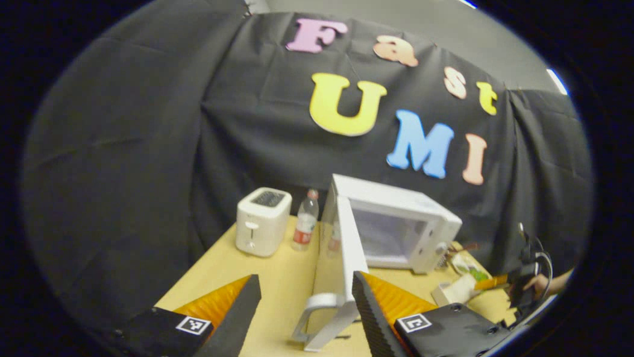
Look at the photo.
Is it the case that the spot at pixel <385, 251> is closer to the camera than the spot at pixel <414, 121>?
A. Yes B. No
A
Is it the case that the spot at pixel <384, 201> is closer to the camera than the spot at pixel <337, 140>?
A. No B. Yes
B
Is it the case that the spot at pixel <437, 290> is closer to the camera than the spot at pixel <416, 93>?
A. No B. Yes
B
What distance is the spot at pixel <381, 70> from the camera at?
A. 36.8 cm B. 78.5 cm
B
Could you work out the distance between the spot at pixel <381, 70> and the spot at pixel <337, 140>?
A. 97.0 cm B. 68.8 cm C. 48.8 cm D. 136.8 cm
C
